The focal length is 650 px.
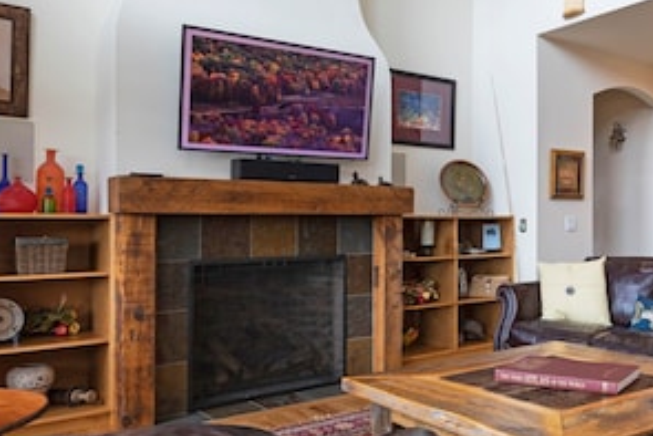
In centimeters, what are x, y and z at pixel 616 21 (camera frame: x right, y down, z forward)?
(209, -143, 433)

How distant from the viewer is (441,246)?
4831 millimetres

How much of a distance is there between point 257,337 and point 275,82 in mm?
1546

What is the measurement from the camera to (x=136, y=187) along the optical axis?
3504mm

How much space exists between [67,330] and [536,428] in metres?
2.73

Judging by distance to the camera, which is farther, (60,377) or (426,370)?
(60,377)

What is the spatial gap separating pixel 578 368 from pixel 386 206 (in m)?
2.21

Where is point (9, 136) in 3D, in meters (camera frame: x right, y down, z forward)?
(-1.58, -0.43, 3.73)

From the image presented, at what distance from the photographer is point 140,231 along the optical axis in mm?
3562

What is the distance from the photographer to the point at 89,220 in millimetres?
3760

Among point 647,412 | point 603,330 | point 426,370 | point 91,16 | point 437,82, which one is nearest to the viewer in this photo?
point 647,412

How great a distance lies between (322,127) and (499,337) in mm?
1708

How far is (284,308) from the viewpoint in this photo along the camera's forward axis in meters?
4.20

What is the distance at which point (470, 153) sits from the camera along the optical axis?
5245 mm

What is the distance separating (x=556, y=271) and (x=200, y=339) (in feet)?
7.00

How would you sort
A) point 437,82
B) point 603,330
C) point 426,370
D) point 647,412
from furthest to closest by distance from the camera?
1. point 437,82
2. point 603,330
3. point 426,370
4. point 647,412

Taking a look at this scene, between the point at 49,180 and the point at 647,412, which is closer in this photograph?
the point at 647,412

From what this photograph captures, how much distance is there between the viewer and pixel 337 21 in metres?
4.32

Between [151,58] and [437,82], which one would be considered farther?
[437,82]

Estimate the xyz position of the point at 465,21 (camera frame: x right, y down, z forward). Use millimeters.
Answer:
(1194, -1674, 5328)

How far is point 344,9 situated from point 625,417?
335 centimetres

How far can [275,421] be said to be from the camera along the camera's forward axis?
349 cm

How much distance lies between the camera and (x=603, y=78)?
16.9ft
